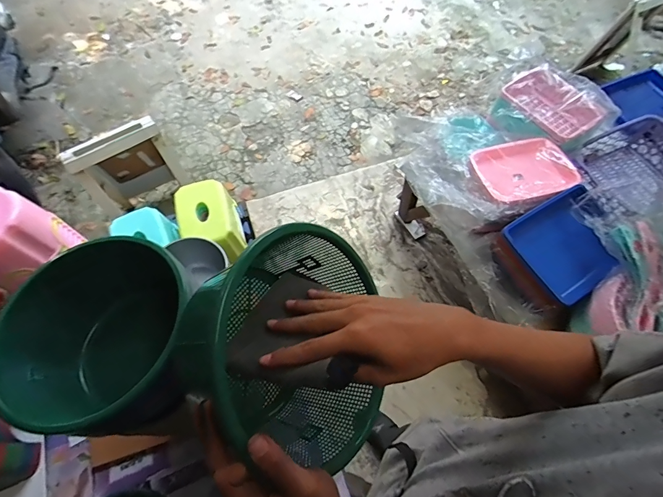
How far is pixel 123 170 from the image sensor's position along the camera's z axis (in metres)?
1.49

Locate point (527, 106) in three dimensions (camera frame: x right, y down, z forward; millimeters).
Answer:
(644, -469, 1171)

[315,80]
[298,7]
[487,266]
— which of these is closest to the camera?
[487,266]

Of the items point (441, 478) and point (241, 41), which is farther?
point (241, 41)

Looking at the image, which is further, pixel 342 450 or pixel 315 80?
pixel 315 80

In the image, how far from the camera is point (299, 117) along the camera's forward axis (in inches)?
80.24

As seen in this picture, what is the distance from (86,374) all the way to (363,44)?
95.53 inches

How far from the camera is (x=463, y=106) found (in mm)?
2101

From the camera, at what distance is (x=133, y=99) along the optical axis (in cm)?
206.5

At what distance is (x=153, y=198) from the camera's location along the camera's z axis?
178.2 centimetres

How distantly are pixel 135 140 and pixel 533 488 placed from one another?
1422mm

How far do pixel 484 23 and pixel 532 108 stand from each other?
1576 millimetres

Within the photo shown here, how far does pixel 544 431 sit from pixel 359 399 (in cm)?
19.6

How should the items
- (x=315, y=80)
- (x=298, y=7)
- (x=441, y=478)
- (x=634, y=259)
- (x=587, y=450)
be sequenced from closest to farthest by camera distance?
(x=587, y=450) < (x=441, y=478) < (x=634, y=259) < (x=315, y=80) < (x=298, y=7)

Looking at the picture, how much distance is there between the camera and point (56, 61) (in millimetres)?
2145

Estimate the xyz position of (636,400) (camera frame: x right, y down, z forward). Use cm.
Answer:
(23.6, 11.7, 27.5)

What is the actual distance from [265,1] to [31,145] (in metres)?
1.70

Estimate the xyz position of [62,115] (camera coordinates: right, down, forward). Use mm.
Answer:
(-1520, -754, 2012)

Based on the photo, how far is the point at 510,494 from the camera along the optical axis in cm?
30.3

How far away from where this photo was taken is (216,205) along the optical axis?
1.06m

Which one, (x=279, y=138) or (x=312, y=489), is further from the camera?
(x=279, y=138)

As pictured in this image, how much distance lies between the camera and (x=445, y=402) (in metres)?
1.33

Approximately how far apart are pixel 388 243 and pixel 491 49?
4.974ft
